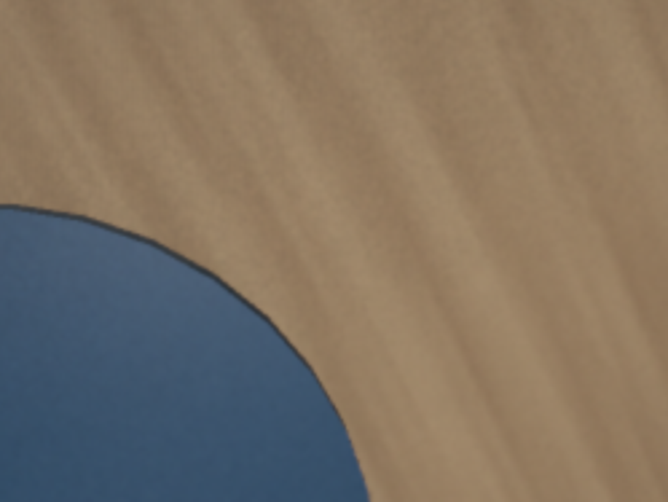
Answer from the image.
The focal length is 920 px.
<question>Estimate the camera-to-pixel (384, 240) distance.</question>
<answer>~4.6 inches</answer>
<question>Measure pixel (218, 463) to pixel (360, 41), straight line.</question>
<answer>~2.2 inches</answer>
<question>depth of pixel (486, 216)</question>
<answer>~4.6 inches</answer>
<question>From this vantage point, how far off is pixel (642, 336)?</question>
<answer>~4.8 inches</answer>
